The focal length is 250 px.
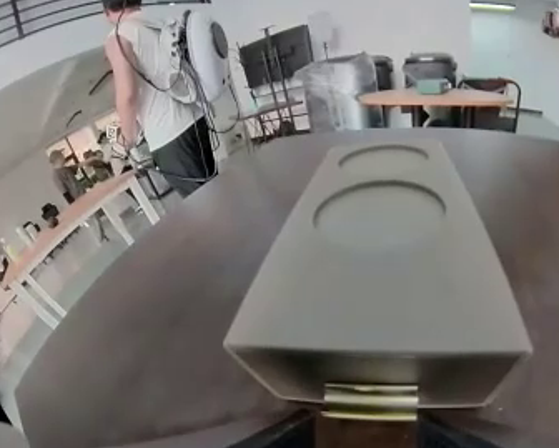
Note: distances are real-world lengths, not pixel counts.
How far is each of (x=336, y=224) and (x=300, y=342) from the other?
0.255 feet

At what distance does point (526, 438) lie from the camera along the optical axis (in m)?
0.051

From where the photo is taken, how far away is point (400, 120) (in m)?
2.238

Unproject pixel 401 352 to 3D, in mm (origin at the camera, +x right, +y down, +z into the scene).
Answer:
(38, 40, 66)

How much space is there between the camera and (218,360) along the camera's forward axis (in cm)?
17.2

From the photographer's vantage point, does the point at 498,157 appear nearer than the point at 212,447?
No

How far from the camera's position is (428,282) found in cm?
8.5

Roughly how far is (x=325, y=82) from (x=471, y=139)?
7.622ft

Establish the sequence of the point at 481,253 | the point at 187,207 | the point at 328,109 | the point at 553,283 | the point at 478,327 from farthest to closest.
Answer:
1. the point at 328,109
2. the point at 187,207
3. the point at 553,283
4. the point at 481,253
5. the point at 478,327

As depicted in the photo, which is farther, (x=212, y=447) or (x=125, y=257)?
(x=125, y=257)

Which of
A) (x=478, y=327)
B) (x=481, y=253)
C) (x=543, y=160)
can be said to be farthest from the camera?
(x=543, y=160)

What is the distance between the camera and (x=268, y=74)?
12.680 ft

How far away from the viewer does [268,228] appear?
0.311 meters

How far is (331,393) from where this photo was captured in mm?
82

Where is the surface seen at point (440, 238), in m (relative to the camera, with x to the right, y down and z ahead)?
(0.075, 0.004, 0.104)

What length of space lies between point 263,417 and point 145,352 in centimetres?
14.1

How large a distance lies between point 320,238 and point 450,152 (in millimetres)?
375

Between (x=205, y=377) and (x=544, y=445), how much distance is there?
0.713ft

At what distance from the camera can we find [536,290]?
0.379 ft

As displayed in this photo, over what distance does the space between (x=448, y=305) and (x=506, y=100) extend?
1.628 m

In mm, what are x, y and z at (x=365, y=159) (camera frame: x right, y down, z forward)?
(74, -61, 223)

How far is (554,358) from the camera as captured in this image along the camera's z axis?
7.3 centimetres

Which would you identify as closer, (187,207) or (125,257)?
(125,257)
